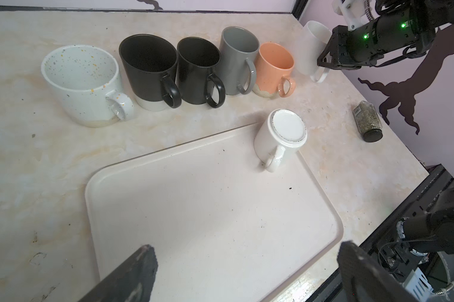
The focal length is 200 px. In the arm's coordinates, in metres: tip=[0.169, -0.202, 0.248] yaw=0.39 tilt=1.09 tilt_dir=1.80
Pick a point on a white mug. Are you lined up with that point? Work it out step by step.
White mug: pixel (281, 136)
Where the gripper would land if lowered straight down: (197, 279)
Gap right in the image: about 0.113 m
Gap up in the image: about 0.194 m
Image right, in the arm's axes = (cos(yaw), sin(yaw)) = (cos(0.39), sin(0.39)) = (0.925, 0.380)
Image up, in the arm's axes = (-sin(yaw), cos(yaw)) = (-0.380, 0.925)
Move = gap right * image right + gap up * image up = 0.113 * (0.925, 0.380) + 0.194 * (-0.380, 0.925) = (0.031, 0.222) m
New position = tip + move = (0.169, -0.202) + (0.031, 0.222) = (0.200, 0.020) m
Length of the move = sqrt(0.031^2 + 0.222^2) = 0.224 m
Lined up (within 0.02 m)? 0.224 >= 0.02, so no
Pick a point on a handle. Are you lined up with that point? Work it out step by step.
Handle: pixel (247, 61)
Where the gripper would land if lowered straight down: (197, 279)
Gap right in the image: about 0.046 m
Gap up in the image: about 0.337 m
Image right, in the arm's axes = (cos(yaw), sin(yaw)) = (cos(0.39), sin(0.39)) = (0.925, 0.380)
Image up, in the arm's axes = (-sin(yaw), cos(yaw)) = (-0.380, 0.925)
Move = gap right * image right + gap up * image up = 0.046 * (0.925, 0.380) + 0.337 * (-0.380, 0.925) = (-0.086, 0.329) m
New position = tip + move = (0.169, -0.202) + (-0.086, 0.329) = (0.083, 0.127) m
Length of the move = sqrt((-0.086)^2 + 0.329^2) = 0.340 m
Lined up (within 0.02 m)? 0.340 >= 0.02, so no
